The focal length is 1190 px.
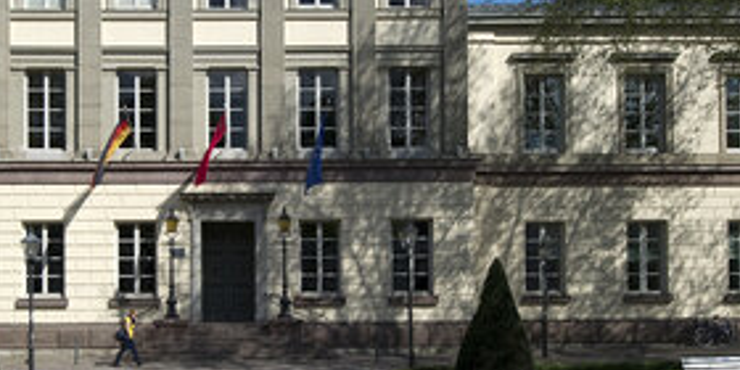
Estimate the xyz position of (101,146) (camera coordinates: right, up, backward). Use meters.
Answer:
(-7.95, 1.13, -34.67)

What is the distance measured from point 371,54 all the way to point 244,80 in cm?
385

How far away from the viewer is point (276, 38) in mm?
35121

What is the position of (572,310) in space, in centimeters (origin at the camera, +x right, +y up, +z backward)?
(614, -385, -3782)

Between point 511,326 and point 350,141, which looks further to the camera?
point 350,141

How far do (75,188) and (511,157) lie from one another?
13.5 meters

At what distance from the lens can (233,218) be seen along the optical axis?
34.9 metres

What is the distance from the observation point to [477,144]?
3774 cm

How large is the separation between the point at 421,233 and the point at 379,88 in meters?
4.50

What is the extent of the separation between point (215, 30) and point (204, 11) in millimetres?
641

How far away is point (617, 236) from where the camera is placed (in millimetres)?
38081

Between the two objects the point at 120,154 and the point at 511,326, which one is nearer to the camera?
the point at 511,326

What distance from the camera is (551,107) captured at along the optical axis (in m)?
38.4

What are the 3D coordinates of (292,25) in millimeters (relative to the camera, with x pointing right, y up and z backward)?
(-2329, 4769, -35354)

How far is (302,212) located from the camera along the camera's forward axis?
35003 mm

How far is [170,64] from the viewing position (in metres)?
34.8

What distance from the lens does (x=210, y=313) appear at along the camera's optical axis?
117 feet

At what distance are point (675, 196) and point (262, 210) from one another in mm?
12971

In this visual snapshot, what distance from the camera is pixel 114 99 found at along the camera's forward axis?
34797 millimetres

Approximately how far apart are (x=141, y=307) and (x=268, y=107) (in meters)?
7.01

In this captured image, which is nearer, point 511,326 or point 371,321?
point 511,326
